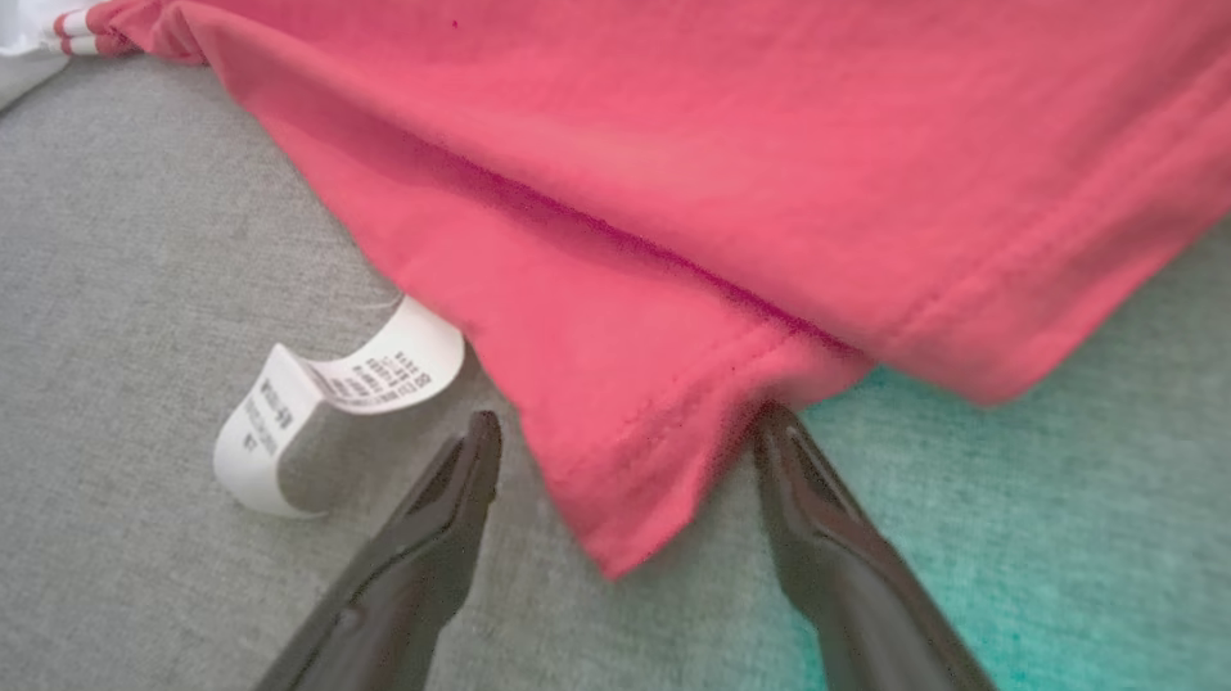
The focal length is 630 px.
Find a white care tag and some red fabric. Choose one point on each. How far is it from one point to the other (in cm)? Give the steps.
White care tag: at (402, 367), depth ≈ 11.8 cm
Red fabric: at (762, 126), depth ≈ 11.1 cm
Offset in the image plane ≈ 7.8 cm
Depth offset = 11.8 - 11.1 = 0.7 cm
Total distance = √(offset in the image plane² + depth offset²) = √(7.8² + 0.7²) = 7.8 cm
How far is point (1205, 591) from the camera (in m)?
0.079
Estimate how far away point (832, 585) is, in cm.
7.5
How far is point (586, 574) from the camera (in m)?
0.098
